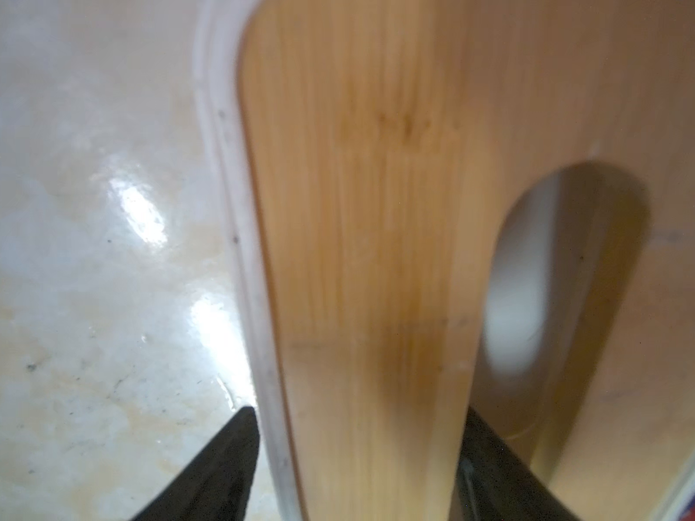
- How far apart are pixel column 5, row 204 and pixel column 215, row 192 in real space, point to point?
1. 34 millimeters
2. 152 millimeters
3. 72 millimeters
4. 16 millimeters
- 3
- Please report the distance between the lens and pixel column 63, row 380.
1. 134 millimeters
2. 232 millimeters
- 1
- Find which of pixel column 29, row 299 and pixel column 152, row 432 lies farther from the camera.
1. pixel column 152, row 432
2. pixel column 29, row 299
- 1
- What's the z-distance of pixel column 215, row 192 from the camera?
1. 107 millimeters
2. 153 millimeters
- 1
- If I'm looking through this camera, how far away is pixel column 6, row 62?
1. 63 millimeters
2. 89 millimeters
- 2
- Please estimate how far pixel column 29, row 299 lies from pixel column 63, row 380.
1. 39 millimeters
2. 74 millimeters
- 1
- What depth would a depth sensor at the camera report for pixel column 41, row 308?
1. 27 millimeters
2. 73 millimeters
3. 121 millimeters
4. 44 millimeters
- 3
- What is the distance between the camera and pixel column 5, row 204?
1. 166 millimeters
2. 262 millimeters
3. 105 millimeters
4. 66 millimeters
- 3
